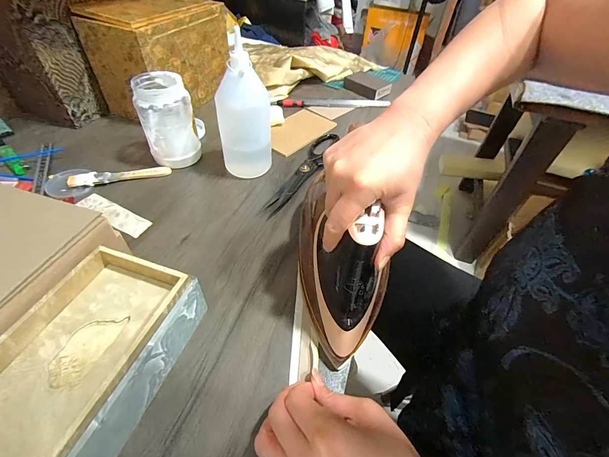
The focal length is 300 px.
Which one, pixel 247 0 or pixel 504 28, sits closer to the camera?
pixel 504 28

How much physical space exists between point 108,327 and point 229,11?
4.126ft

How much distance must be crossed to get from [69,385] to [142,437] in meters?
0.071

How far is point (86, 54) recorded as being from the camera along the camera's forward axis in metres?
0.511

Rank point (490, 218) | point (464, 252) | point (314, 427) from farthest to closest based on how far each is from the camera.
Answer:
1. point (464, 252)
2. point (490, 218)
3. point (314, 427)

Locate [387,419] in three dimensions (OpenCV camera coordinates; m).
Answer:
(0.062, 0.143, 0.224)

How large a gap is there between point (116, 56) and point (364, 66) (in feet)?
2.015

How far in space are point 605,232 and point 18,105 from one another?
0.832 meters

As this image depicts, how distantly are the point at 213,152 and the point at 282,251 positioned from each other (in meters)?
0.256

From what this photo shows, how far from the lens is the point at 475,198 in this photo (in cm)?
143.0

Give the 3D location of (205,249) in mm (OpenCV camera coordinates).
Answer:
(-126, 27, 382)

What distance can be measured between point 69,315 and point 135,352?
83 mm

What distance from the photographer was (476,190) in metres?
1.425

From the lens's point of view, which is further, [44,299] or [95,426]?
[44,299]

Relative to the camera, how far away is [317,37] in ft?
4.584

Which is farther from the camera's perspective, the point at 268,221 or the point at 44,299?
the point at 268,221

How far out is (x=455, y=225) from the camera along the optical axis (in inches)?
56.35

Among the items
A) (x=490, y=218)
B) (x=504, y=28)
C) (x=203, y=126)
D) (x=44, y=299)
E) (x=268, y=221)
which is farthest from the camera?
(x=490, y=218)

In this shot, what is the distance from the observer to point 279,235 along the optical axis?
404 mm

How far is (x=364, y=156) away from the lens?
251mm

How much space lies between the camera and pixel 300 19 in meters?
1.253

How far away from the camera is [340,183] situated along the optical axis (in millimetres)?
247

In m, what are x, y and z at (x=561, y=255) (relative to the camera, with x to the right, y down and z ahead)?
(0.170, 0.018, 0.198)
